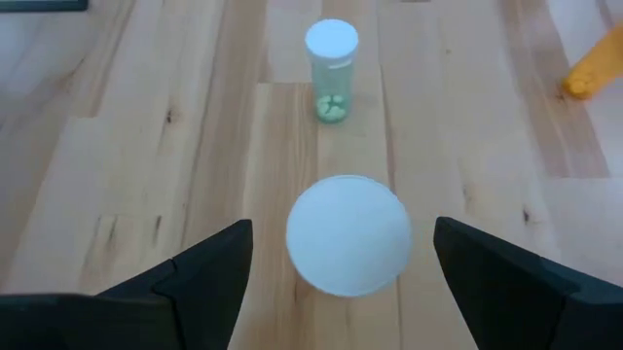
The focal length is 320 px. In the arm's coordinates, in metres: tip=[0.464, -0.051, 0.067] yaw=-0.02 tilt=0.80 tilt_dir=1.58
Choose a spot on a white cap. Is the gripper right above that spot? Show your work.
White cap: at (348, 233)
Spot straight below the gripper: (343, 236)
Error right in the picture ≈ 0.002 m
Error up in the picture ≈ 0.001 m
Picture right, in the arm's axes = (cos(yaw), sin(yaw)) = (cos(-0.02), sin(-0.02)) = (1.000, -0.020)
Picture up, in the arm's axes = (-sin(yaw), cos(yaw)) = (0.020, 1.000)
Move = error right × picture right + error up × picture up = 0.002 × (1.000, -0.020) + 0.001 × (0.020, 1.000) = (0.002, 0.001) m
New position = tip + move = (0.464, -0.051) + (0.002, 0.001) = (0.466, -0.050) m
Distance to move = √(0.002² + 0.001²) = 0.002 m
Lined up (within 0.02 m)? 0.002 < 0.02, so yes
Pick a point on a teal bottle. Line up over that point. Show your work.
Teal bottle: at (331, 70)
Spot straight below the gripper: (343, 236)
Error right in the picture ≈ -0.002 m
Error up in the picture ≈ 0.090 m
Picture right, in the arm's axes = (cos(yaw), sin(yaw)) = (cos(-0.02), sin(-0.02)) = (1.000, -0.020)
Picture up, in the arm's axes = (-sin(yaw), cos(yaw)) = (0.020, 1.000)
Move = error right × picture right + error up × picture up = -0.002 × (1.000, -0.020) + 0.090 × (0.020, 1.000) = (0.000, 0.090) m
New position = tip + move = (0.464, -0.051) + (0.000, 0.090) = (0.464, 0.039) m
Distance to move = √(0.000² + 0.090²) = 0.090 m
Lined up already (within 0.02 m)? 0.090 ≥ 0.02, so no
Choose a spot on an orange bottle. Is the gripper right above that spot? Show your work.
Orange bottle: at (594, 68)
Spot straight below the gripper: (343, 236)
Error right in the picture ≈ 0.164 m
Error up in the picture ≈ 0.117 m
Picture right, in the arm's axes = (cos(yaw), sin(yaw)) = (cos(-0.02), sin(-0.02)) = (1.000, -0.020)
Picture up, in the arm's axes = (-sin(yaw), cos(yaw)) = (0.020, 1.000)
Move = error right × picture right + error up × picture up = 0.164 × (1.000, -0.020) + 0.117 × (0.020, 1.000) = (0.166, 0.114) m
New position = tip + move = (0.464, -0.051) + (0.166, 0.114) = (0.630, 0.063) m
Distance to move = √(0.166² + 0.114²) = 0.201 m
Lined up (within 0.02 m)? 0.201 ≥ 0.02, so no
